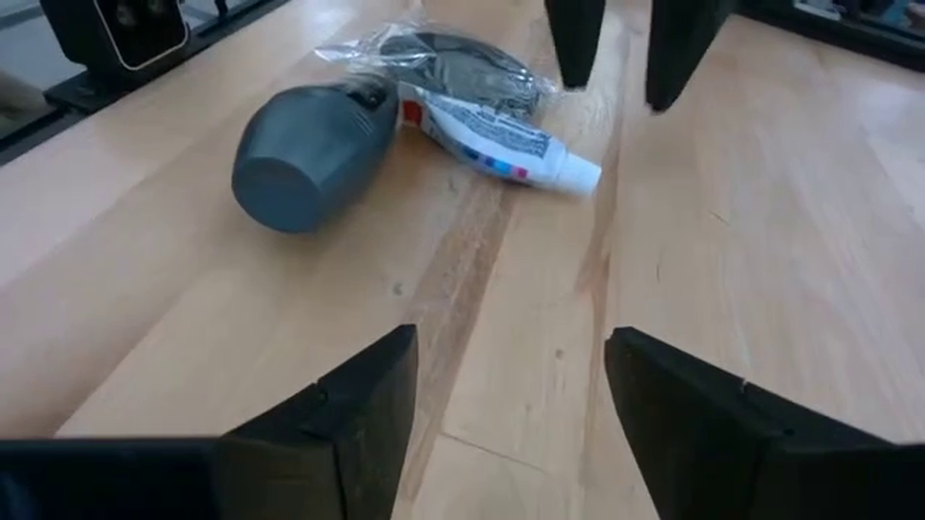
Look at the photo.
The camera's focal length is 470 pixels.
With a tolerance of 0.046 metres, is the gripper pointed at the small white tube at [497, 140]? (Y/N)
Y.
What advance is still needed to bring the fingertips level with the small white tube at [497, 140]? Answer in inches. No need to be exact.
5
